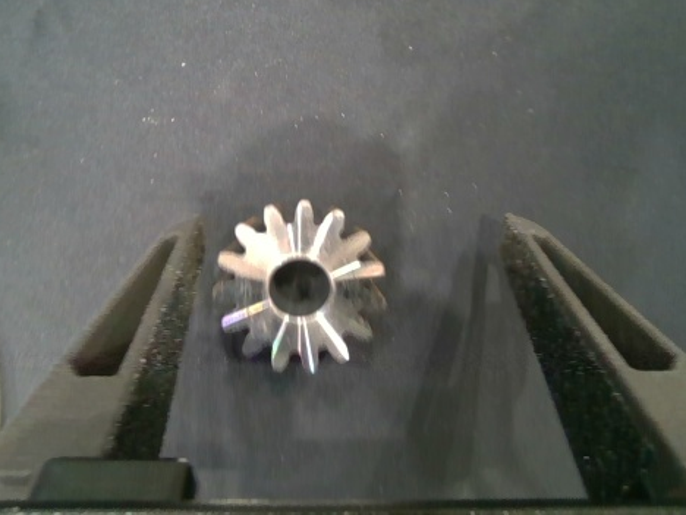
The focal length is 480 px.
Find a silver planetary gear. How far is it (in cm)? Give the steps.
Pixel: (302, 260)
Edges: (298, 204), (306, 369)
Size in pixels = √((306 - 298)² + (369 - 204)²) = 165 px
Physical size ≈ 4.1 cm
Depth = focal length · physical size / size in pixels = 480 · 4.1 / 165 = 11.9 cm
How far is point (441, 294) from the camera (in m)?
0.143
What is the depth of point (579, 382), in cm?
8.6
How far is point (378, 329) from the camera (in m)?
0.144
